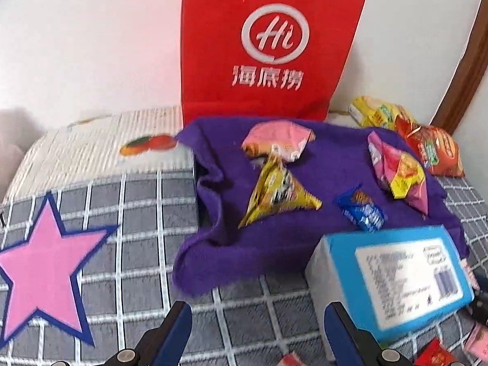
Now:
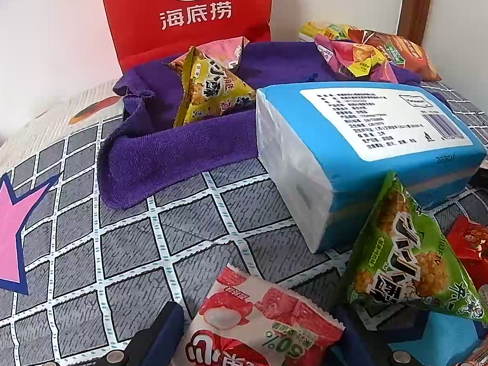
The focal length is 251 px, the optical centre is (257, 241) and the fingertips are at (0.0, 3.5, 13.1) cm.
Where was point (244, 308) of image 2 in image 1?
out of view
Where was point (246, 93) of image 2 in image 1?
[304, 203]
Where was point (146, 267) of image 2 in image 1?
[213, 353]
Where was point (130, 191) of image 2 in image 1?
[199, 281]
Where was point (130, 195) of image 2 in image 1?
[198, 284]
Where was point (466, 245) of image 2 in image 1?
[430, 364]
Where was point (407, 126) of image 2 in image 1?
[418, 290]
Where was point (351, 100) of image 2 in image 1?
[388, 264]
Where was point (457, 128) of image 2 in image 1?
[456, 281]
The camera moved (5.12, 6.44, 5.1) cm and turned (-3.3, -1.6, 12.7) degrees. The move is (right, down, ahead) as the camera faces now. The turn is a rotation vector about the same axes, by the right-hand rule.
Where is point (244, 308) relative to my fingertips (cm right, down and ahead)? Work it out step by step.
Match in image 1: out of view, so can't triangulate
Depth ~ 10.0 cm
Right of the camera = (x - centre x) * depth / focal length = (244 - 257) * 10.0 / 251 = -0.5 cm
Down from the camera = (y - centre y) * depth / focal length = (308 - 241) * 10.0 / 251 = 2.7 cm
Offset = (right, down, depth) - fingertips = (-0.5, 2.7, 10.0) - (0.0, 3.5, 13.1) = (-0.5, -0.8, -3.1) cm
Between the fingers? maybe
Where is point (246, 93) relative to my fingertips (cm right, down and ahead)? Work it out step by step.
Match in image 1: (304, 203)
Lens distortion: too large to triangulate
Depth ~ 18.7 cm
Right of the camera ~ -1.0 cm
Down from the camera ~ -12.6 cm
Offset = (right, down, depth) - fingertips = (-1.0, -12.6, 18.7) - (0.0, 3.5, 13.1) = (-1.0, -16.1, 5.6) cm
Between the fingers? no
